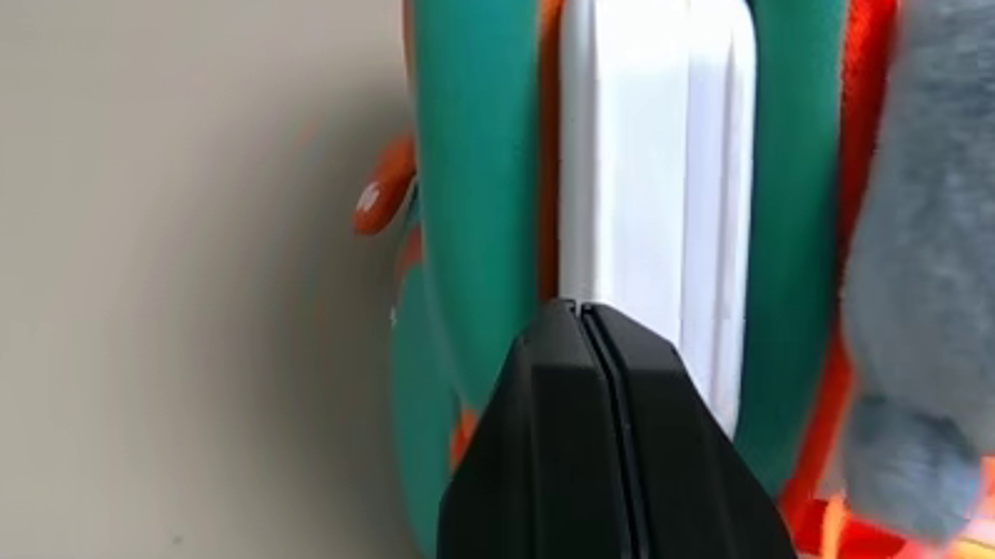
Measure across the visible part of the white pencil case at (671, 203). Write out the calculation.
Physical size ≈ 3.1 cm
Endpoints: (559, 201), (749, 206)
Size in pixels = √((749 - 559)² + (206 - 201)²) = 190 px
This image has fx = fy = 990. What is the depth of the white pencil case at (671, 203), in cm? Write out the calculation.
Depth = focal length × physical size / size in pixels = 990 × 3.1 / 190 = 16.2 cm
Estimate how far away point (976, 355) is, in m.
0.141
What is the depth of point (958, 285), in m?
0.142
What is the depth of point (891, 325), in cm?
15.3
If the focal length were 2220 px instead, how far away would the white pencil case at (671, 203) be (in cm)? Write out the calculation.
Depth = focal length × physical size / size in pixels = 2220 × 3.1 / 190 = 36.2 cm
